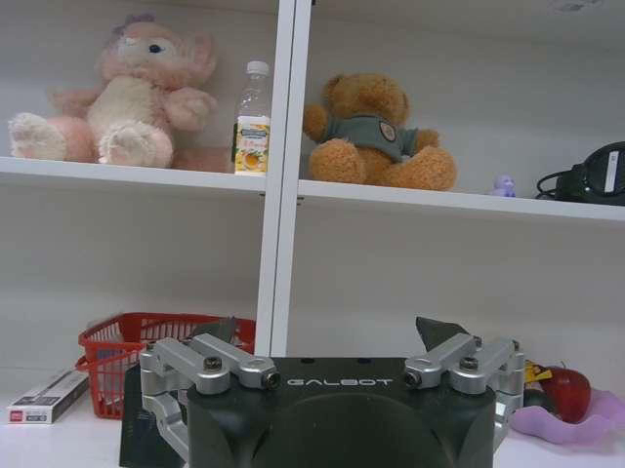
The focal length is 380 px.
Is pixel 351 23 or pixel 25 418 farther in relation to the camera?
pixel 351 23

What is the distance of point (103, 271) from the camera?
689mm

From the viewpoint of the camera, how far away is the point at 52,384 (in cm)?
57.9

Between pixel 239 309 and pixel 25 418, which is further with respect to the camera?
pixel 239 309

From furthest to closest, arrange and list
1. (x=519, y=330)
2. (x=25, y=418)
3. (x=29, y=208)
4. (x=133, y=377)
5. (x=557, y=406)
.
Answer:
1. (x=519, y=330)
2. (x=29, y=208)
3. (x=557, y=406)
4. (x=25, y=418)
5. (x=133, y=377)

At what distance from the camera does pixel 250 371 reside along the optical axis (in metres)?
0.12

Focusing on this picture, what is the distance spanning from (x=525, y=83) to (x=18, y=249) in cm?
98.6

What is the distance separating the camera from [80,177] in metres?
0.45

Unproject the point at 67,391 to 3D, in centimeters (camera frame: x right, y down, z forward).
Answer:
(-35.6, 23.0, 56.1)

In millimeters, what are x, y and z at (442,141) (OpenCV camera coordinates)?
(252, -179, 717)

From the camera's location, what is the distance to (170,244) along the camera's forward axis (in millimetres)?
695

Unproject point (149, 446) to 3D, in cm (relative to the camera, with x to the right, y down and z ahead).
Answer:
(-18.0, 23.8, 43.1)

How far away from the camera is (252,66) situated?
55.8 centimetres

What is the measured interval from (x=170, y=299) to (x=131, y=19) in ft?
1.55

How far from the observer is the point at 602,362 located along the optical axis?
2.456 ft

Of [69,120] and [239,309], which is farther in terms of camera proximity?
[239,309]

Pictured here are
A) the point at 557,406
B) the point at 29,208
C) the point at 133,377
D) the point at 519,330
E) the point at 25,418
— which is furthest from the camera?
the point at 519,330

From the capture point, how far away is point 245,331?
0.68 metres

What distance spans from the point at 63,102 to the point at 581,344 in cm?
101.1

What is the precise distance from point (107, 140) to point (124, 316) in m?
0.33

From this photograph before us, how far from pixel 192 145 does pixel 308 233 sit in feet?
0.85

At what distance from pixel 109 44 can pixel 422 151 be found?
20.51 inches

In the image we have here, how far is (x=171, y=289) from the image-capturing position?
2.286 ft
